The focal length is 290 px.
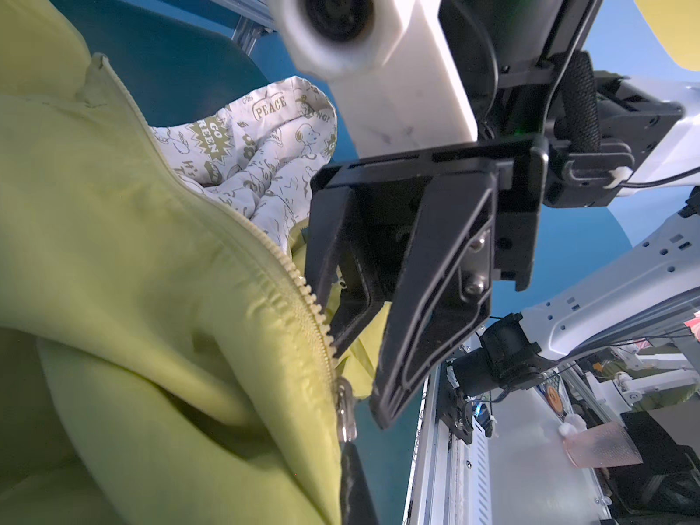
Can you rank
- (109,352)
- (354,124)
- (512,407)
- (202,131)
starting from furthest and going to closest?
(512,407), (202,131), (354,124), (109,352)

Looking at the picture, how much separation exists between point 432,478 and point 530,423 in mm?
405

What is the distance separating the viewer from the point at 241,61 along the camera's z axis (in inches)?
24.25

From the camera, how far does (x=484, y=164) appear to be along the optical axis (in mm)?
105

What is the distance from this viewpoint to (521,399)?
0.653m

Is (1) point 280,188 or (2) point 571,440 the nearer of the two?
(1) point 280,188

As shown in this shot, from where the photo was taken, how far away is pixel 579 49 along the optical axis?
0.527ft

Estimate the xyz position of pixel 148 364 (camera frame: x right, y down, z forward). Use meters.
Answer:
(-0.055, 0.026, 0.075)

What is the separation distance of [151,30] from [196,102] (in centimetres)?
13.9

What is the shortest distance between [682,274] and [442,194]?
37.4 cm

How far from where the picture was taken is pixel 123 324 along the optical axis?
0.078 metres

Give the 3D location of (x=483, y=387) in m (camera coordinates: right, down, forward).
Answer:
(0.201, 0.179, 0.446)

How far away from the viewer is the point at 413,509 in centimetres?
29.0

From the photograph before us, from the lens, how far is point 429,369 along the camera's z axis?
4.28 inches

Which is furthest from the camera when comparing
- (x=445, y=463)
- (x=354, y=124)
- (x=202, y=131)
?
(x=445, y=463)

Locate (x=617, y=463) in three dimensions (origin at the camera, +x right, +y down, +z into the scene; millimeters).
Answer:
(547, 385, 605)

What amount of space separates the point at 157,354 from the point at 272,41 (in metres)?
0.763

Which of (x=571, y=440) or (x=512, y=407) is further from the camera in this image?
(x=571, y=440)

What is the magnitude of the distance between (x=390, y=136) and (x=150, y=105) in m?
0.370

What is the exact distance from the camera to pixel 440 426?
399 millimetres

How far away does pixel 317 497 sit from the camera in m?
0.062

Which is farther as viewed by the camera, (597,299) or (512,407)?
(512,407)

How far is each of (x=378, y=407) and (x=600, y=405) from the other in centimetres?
126.4
